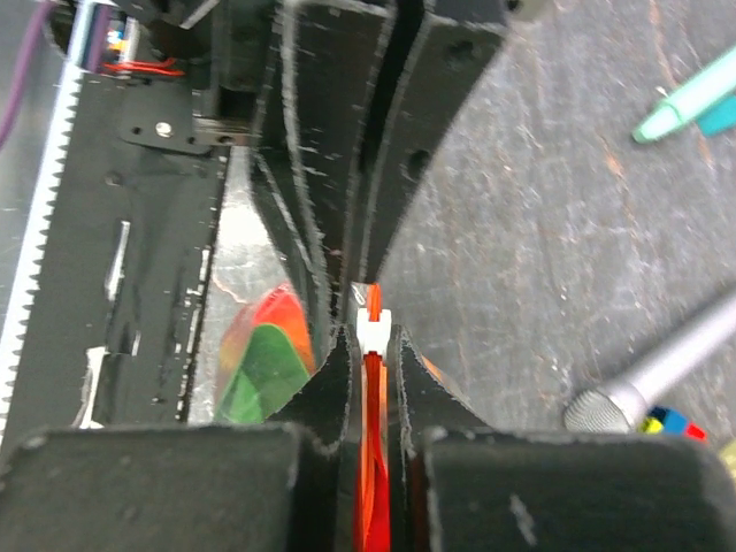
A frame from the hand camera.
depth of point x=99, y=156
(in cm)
It's 37.6 centimeters away.
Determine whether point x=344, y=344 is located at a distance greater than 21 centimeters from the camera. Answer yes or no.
No.
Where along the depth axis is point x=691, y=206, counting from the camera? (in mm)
453 millimeters from the camera.
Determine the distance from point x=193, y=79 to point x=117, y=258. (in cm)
I'd say 14.9 centimeters.
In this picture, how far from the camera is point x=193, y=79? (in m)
Maybe 0.389 meters.
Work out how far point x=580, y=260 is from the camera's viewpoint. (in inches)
Estimated at 16.9 inches.
